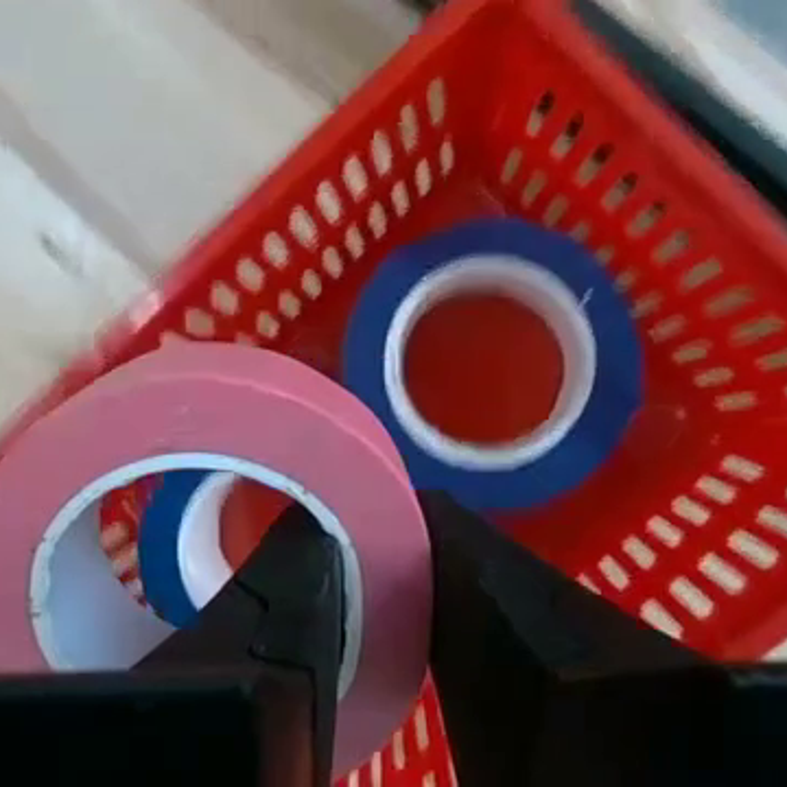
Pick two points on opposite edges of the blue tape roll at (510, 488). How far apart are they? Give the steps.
Physical span ≈ 5.7 cm
Edges: (417, 243), (580, 482)
Span in the image = √((580 - 417)² + (482 - 243)²) = 289 px
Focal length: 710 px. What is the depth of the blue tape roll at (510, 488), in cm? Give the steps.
Distance = focal length · physical span / span in the image = 710 · 5.7 / 289 = 14.0 cm
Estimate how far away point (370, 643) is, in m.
0.09
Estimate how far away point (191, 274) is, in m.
0.12
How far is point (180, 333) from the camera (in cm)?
13.4
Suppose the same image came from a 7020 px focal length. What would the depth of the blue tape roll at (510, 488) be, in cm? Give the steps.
Distance = focal length · physical span / span in the image = 7020 · 5.7 / 289 = 138.5 cm
